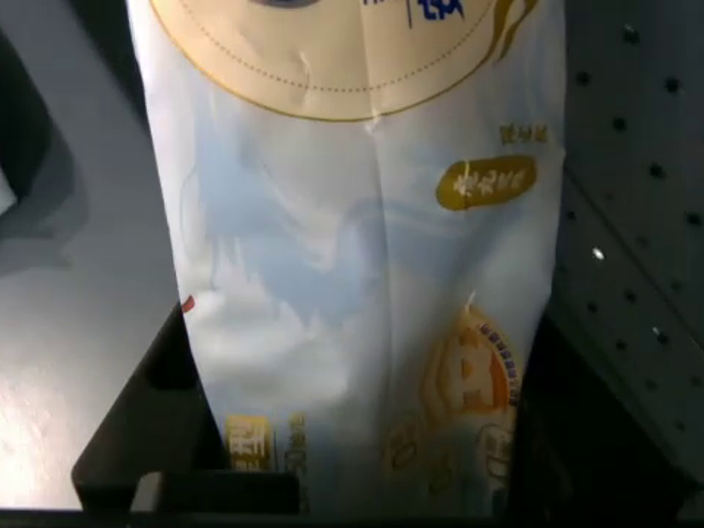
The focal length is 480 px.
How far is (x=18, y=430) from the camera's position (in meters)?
0.197

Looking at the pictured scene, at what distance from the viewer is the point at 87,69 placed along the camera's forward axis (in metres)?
0.244

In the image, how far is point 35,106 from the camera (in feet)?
0.764

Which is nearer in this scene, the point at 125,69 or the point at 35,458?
the point at 35,458

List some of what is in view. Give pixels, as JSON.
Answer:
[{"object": "held pack", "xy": [354, 220]}]

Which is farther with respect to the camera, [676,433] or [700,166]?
[676,433]

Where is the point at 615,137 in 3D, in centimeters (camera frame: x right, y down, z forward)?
(10.8, -5.3, 21.0)

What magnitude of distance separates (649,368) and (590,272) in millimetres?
60

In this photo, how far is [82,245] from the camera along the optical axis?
22.4cm

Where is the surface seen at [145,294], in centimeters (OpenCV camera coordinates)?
(-10.1, 1.5, 22.7)

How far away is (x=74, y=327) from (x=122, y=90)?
128 millimetres

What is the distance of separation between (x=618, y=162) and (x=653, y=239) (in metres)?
0.039

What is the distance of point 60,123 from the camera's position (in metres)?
0.235

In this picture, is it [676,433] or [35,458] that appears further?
[676,433]

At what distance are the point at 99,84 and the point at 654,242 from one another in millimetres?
281

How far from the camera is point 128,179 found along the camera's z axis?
0.787ft

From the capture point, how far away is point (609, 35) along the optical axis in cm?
18.9

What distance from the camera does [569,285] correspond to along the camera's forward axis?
0.904 ft
